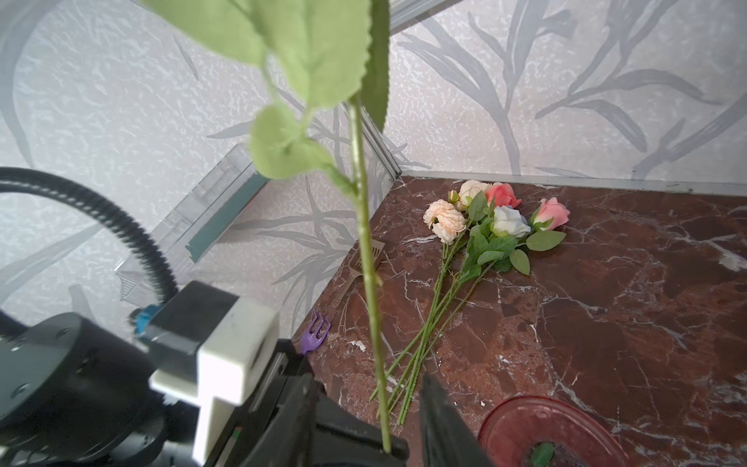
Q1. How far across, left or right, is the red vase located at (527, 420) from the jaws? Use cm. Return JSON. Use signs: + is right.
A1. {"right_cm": 13.7}

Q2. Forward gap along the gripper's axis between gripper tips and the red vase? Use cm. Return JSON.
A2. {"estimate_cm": 6.5}

